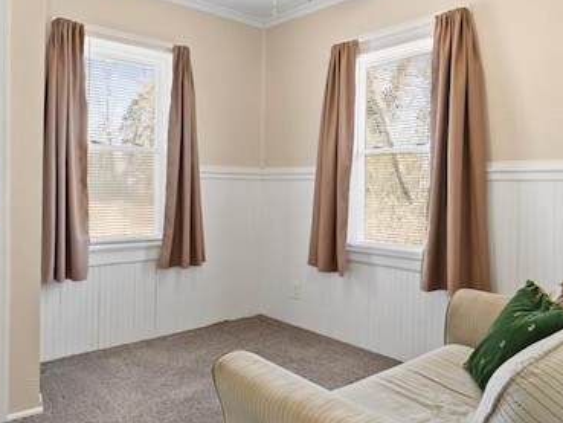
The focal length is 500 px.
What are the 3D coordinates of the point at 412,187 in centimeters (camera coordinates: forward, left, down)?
(342, -87, -17)

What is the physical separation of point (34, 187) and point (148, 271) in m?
1.43

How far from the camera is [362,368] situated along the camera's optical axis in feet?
10.6

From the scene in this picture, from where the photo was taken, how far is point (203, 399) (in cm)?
270

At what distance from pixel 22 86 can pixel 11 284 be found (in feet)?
3.17

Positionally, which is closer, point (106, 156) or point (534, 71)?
point (534, 71)

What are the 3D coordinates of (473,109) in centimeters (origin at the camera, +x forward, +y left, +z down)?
(294, -109, -59)

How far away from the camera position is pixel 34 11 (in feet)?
7.74

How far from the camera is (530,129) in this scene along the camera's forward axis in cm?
283

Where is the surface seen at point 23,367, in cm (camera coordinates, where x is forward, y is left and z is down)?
(239, 128, 77)

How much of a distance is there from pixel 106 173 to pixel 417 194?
215 cm

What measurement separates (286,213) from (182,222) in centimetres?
91

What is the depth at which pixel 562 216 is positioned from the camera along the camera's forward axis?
272 cm

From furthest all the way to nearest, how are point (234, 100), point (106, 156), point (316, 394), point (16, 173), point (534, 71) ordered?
point (234, 100), point (106, 156), point (534, 71), point (16, 173), point (316, 394)

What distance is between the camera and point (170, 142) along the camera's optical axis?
12.0 ft

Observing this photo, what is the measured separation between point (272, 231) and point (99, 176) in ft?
5.06

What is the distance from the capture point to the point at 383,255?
3.50 metres

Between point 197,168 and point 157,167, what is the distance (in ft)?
0.99

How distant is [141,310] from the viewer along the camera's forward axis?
3649mm

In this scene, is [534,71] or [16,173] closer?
[16,173]

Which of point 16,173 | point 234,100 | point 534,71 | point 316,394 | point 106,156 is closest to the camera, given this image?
point 316,394

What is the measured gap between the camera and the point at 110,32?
3357 mm
